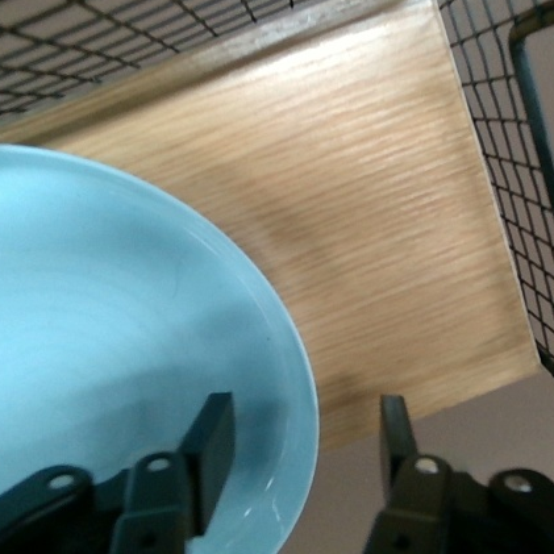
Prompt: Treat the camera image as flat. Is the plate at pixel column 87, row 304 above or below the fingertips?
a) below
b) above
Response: b

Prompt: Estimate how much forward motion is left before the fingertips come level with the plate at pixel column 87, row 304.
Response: 0.7cm

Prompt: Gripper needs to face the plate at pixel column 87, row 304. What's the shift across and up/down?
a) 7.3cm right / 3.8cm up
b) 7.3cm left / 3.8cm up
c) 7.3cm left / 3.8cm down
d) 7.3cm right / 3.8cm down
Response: b

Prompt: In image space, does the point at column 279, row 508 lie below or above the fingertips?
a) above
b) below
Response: b

